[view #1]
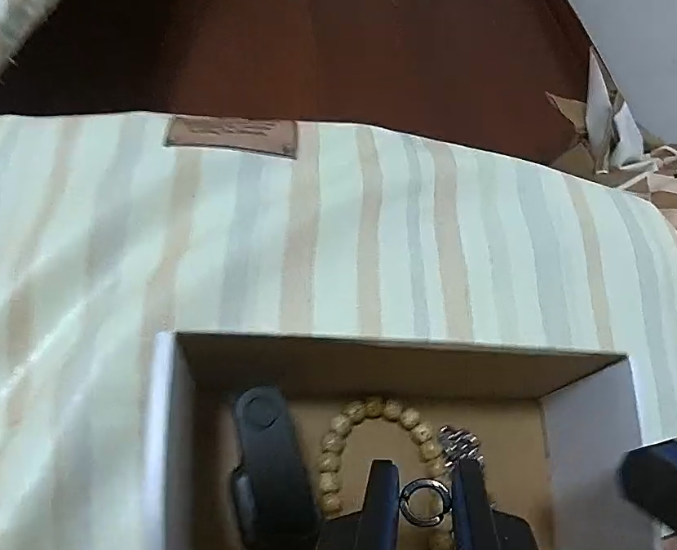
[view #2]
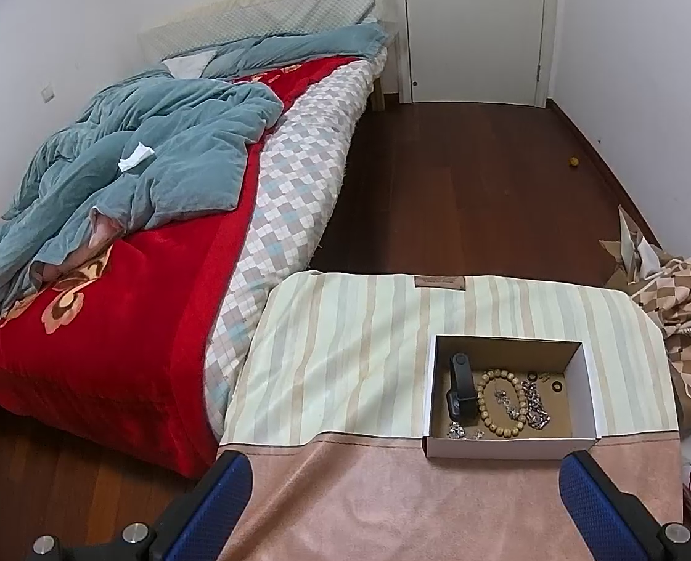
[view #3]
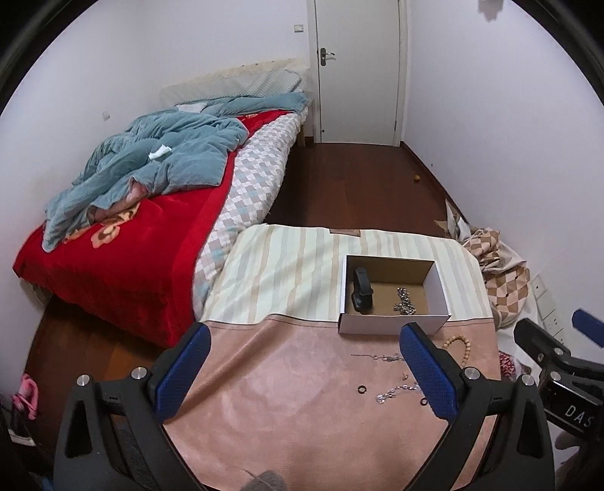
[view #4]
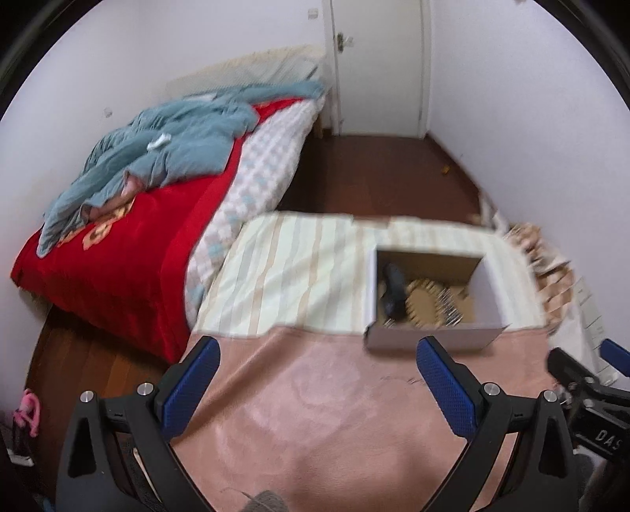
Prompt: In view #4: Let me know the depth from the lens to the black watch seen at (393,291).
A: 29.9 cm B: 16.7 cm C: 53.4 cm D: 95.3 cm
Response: A

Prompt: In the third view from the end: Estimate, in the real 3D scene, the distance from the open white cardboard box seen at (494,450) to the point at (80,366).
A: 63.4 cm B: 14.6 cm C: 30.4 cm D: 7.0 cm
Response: A

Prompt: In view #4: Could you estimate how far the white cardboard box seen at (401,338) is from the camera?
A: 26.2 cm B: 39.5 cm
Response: A

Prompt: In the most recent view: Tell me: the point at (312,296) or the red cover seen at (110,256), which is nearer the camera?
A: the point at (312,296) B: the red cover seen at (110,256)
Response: A

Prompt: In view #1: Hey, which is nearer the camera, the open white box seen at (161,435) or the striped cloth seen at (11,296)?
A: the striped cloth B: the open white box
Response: B

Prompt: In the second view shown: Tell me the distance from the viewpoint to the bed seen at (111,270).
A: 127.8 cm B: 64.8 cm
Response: B

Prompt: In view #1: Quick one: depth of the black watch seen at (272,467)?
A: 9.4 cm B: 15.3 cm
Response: B

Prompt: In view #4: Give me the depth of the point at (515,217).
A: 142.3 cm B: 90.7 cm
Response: B

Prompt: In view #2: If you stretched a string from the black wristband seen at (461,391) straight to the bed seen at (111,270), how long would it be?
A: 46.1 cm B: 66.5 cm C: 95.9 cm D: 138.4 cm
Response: B

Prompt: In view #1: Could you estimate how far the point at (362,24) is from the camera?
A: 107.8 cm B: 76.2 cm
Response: A

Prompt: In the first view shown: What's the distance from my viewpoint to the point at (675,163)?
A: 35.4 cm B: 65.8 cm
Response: B

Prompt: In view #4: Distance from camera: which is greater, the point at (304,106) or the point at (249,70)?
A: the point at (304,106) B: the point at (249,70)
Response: B

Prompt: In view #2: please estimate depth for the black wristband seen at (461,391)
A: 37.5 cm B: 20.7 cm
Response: A

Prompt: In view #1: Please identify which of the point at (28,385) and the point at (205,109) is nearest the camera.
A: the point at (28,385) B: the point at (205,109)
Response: A

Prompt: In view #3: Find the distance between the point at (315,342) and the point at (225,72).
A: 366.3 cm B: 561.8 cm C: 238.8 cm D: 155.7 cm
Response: C

